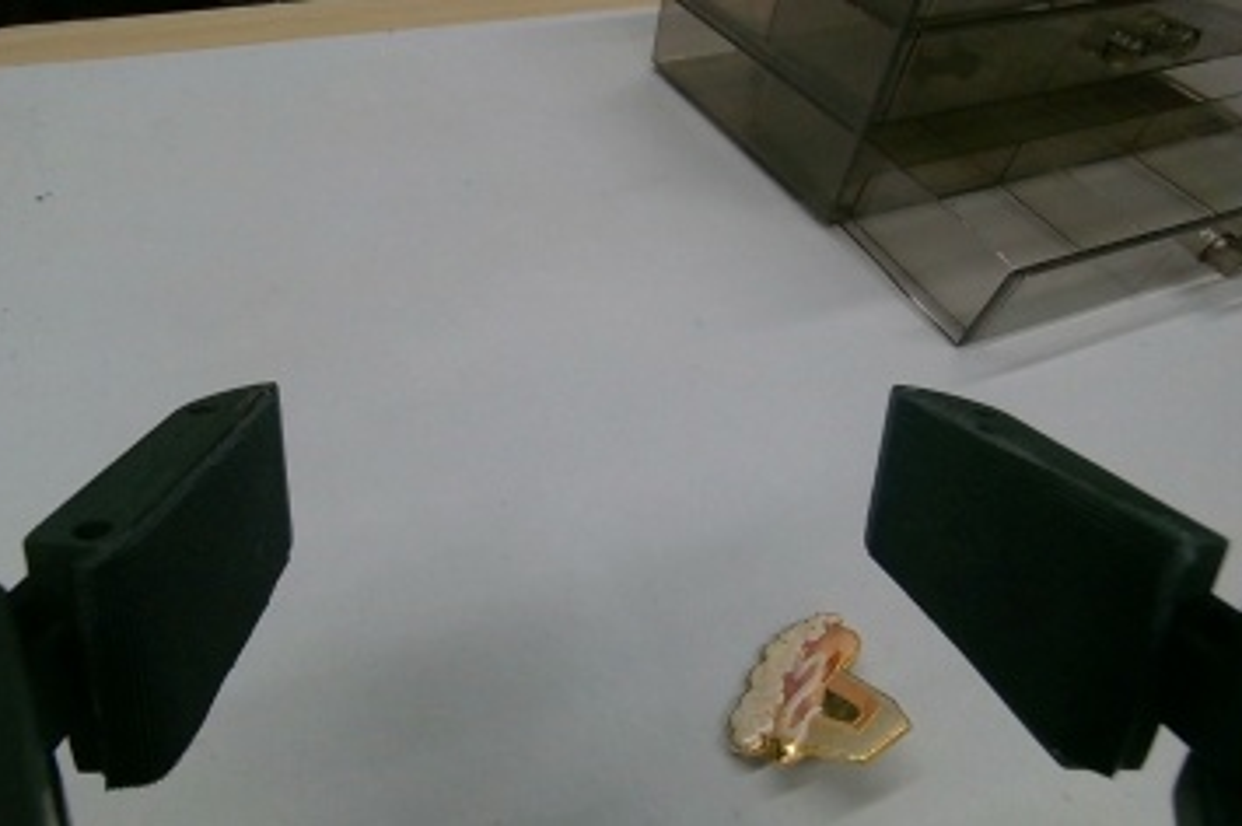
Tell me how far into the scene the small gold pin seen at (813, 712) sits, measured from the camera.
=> Close to 5.9 inches.
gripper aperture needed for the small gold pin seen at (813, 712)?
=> roughly 1.1 inches
